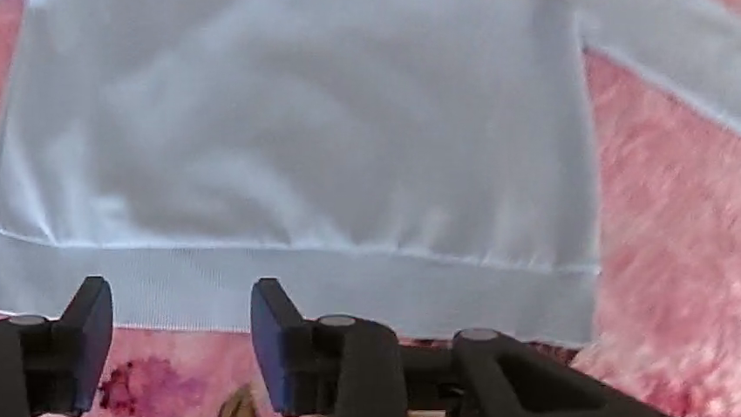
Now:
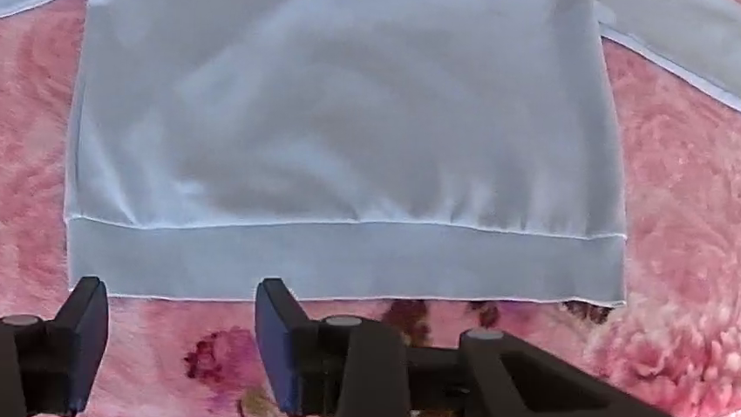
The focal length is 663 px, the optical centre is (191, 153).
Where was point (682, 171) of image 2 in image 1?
[667, 197]
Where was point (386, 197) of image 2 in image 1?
[327, 221]
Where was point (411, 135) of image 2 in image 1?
[361, 152]
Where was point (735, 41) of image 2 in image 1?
[732, 55]
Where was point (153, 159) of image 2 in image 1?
[78, 172]
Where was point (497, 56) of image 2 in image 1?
[464, 66]
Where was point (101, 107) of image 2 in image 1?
[29, 115]
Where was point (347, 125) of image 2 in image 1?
[289, 140]
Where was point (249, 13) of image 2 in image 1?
[193, 17]
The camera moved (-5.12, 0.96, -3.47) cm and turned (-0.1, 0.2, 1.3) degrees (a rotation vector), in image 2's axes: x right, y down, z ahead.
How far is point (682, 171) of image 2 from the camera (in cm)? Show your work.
Match in image 1: (667, 197)
Lens distortion: too large to triangulate
Depth by eye ≈ 45.2 cm
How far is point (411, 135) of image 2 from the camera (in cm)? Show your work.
Match in image 1: (361, 152)
Lens distortion: too large to triangulate
Depth by eye ≈ 48.2 cm
